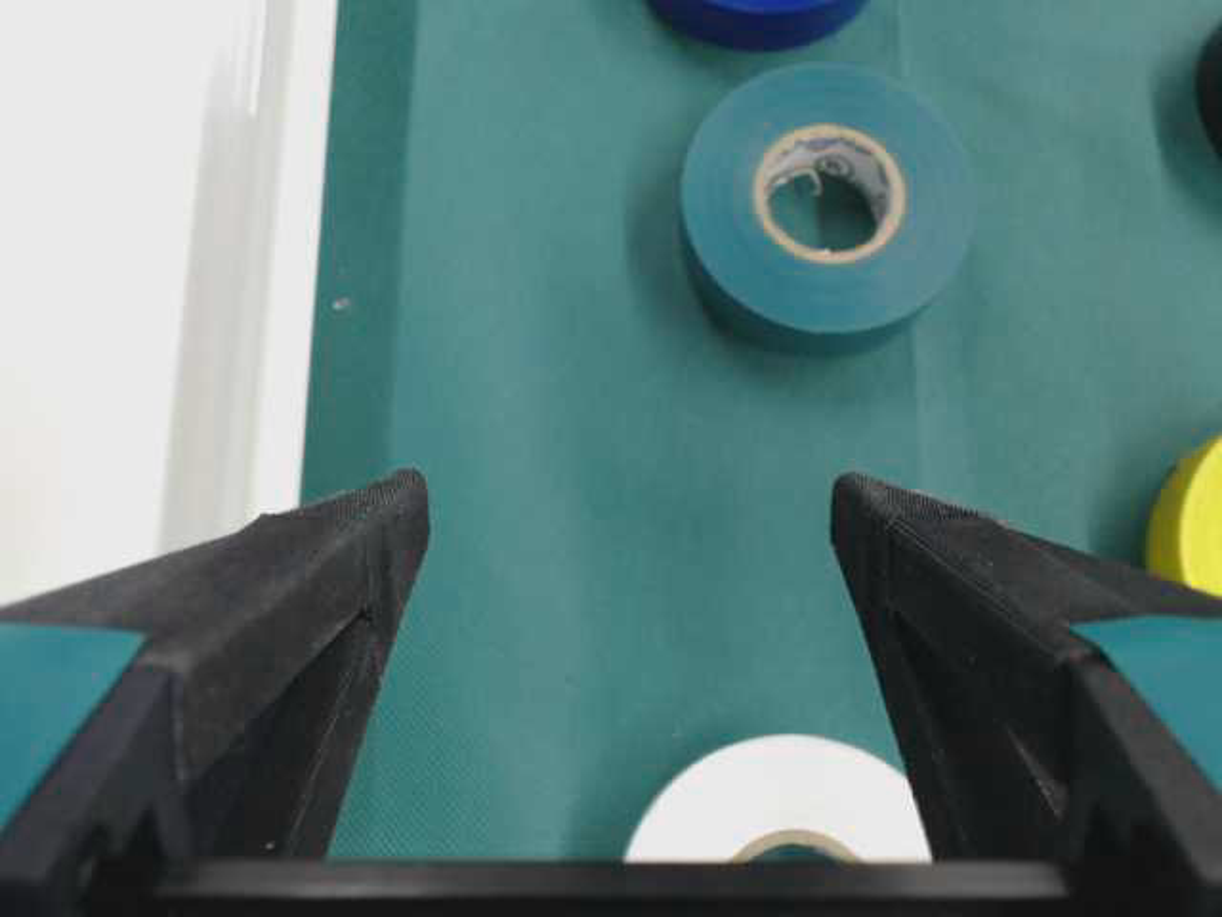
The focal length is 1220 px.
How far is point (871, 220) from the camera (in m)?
0.314
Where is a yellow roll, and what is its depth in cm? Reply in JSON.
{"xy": [1186, 520], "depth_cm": 27.9}
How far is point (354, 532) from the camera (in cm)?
13.6
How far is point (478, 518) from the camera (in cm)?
29.2
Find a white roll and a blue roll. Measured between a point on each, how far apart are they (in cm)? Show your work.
White roll: at (766, 793), depth ≈ 25.9 cm
Blue roll: at (812, 119), depth ≈ 30.5 cm
Difference in the image plane ≈ 15.7 cm
Depth difference = 30.5 − 25.9 = 4.6 cm
Total distance = √(difference in the image plane² + depth difference²) = √(15.7² + 4.6²) = 16.4 cm
